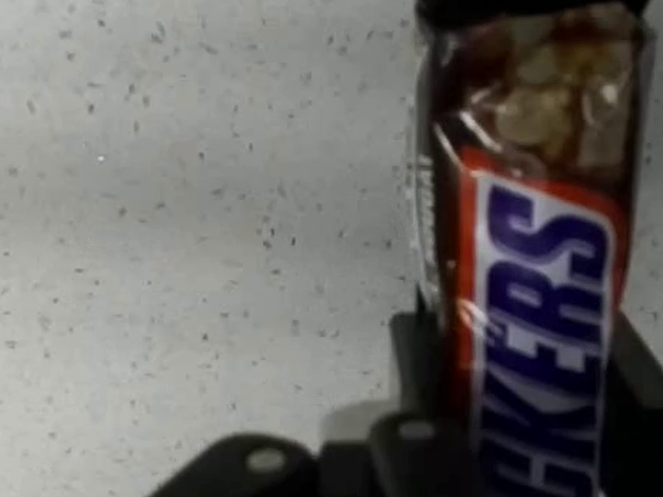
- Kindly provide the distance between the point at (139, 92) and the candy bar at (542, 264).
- 19.6 centimetres.
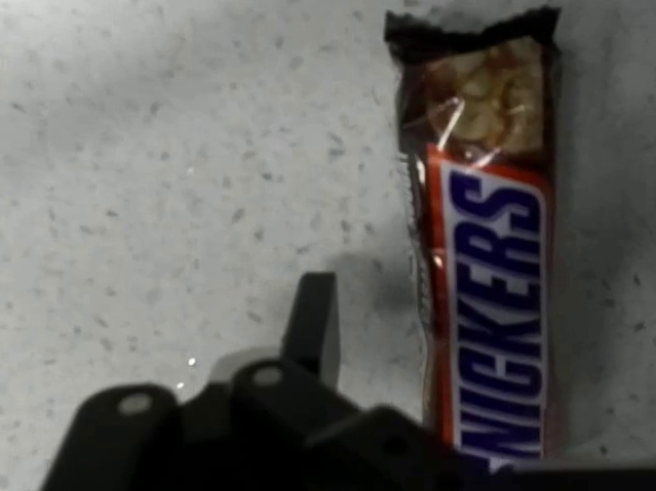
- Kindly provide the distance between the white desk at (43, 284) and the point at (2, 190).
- 2.3 centimetres.
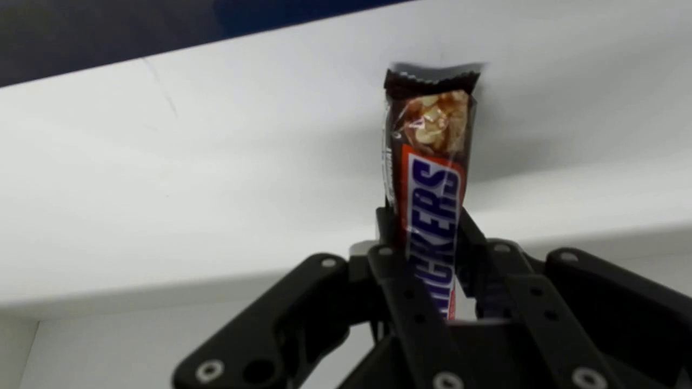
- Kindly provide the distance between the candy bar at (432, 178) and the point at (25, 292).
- 41.3 centimetres.
